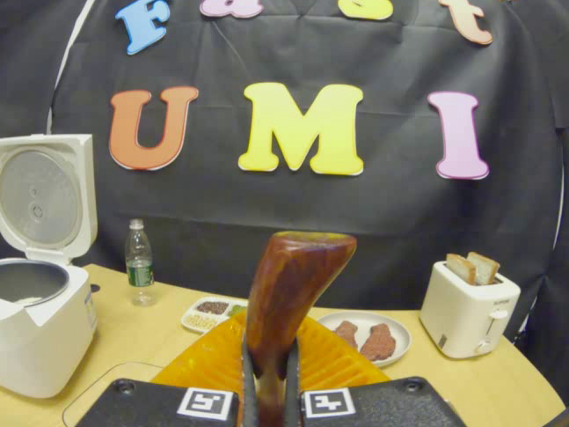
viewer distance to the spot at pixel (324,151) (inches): 32
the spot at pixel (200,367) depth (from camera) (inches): 3
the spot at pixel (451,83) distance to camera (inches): 29
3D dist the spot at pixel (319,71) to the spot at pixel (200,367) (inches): 37
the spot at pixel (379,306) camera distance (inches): 32
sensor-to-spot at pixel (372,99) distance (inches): 31
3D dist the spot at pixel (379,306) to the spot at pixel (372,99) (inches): 29
